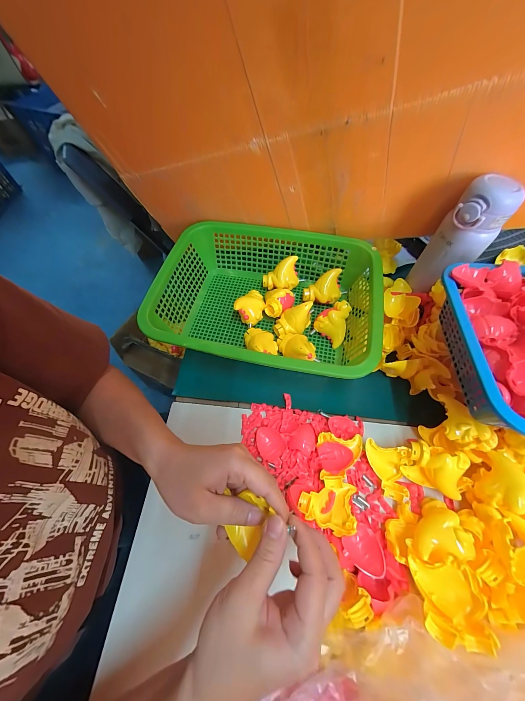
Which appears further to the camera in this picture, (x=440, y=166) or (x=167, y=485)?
(x=440, y=166)

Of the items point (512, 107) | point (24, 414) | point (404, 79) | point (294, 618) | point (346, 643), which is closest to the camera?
point (294, 618)

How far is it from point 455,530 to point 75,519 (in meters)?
0.400

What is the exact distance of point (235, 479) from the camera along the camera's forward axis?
0.220 m

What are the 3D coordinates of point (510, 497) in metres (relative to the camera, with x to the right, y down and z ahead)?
(0.270, 0.160, 0.279)

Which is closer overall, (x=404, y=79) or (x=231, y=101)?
(x=231, y=101)

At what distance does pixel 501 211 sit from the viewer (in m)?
0.304

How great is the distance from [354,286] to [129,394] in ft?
1.344

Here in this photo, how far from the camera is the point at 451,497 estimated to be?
1.040ft

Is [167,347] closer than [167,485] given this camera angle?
No

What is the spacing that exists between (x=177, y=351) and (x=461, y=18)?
0.948 m

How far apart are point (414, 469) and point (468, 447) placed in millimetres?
68

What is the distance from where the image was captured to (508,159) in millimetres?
306

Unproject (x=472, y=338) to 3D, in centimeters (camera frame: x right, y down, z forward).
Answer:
(23.0, -1.4, 28.0)

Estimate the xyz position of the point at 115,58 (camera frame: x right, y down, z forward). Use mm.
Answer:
(-158, -313, 275)

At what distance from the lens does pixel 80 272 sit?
167.0cm

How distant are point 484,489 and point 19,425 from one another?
475 mm

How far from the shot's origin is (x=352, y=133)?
312 mm

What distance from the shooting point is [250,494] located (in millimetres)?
241

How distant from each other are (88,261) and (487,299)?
2036mm

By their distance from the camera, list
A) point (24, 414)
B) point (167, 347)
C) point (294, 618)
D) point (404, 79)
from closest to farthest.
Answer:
point (294, 618)
point (24, 414)
point (404, 79)
point (167, 347)

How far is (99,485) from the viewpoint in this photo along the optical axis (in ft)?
0.914

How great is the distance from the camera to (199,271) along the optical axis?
50.0cm
